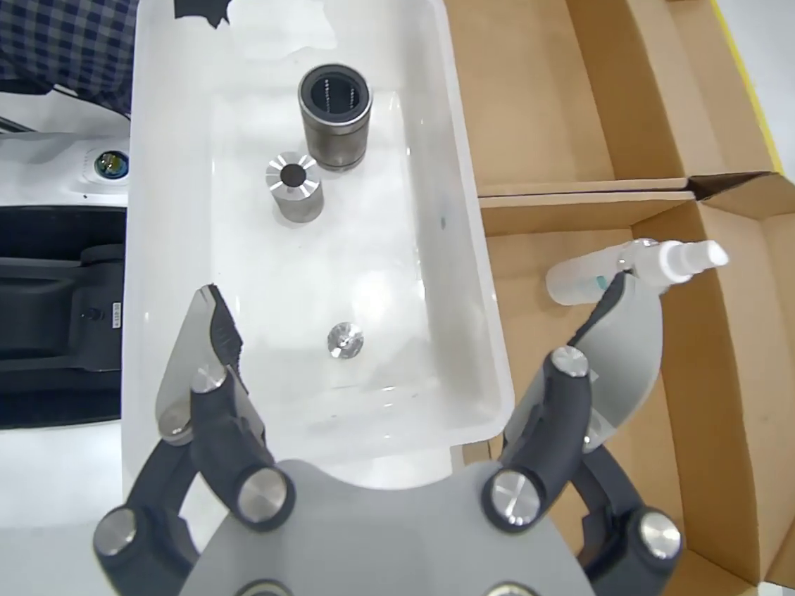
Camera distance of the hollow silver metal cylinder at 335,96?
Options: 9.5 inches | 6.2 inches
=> 9.5 inches
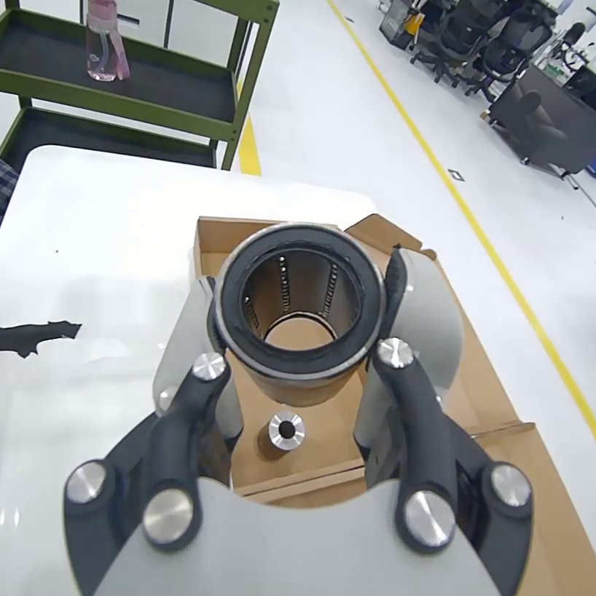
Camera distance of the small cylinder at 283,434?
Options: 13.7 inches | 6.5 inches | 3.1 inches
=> 13.7 inches
